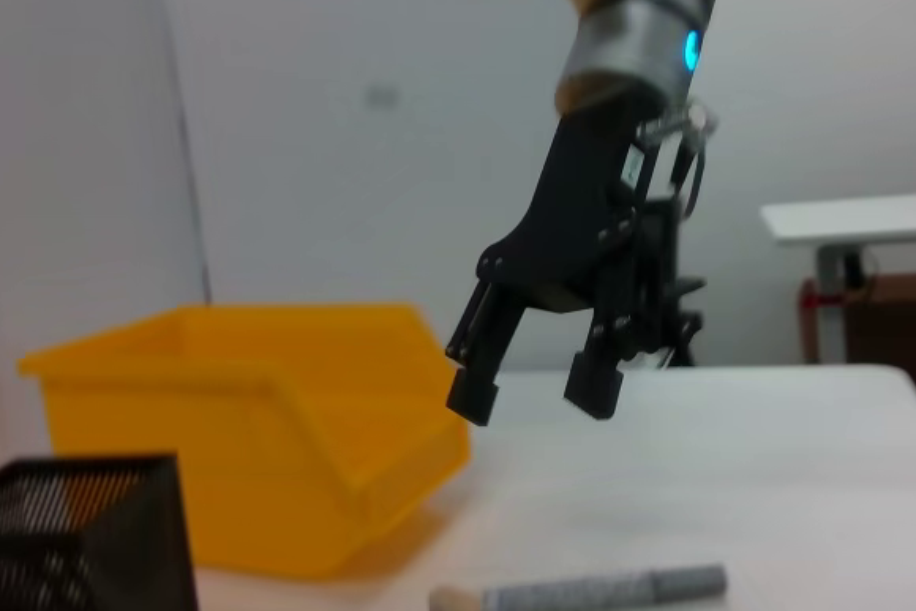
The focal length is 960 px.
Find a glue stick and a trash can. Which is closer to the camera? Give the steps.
Glue stick: at (604, 589), depth ≈ 43.3 cm
Trash can: at (242, 406), depth ≈ 47.7 cm
Compare the depths: 43.3 < 47.7
Closer: glue stick
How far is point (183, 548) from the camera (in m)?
0.374
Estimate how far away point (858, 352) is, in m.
2.182
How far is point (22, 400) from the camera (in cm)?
67.9
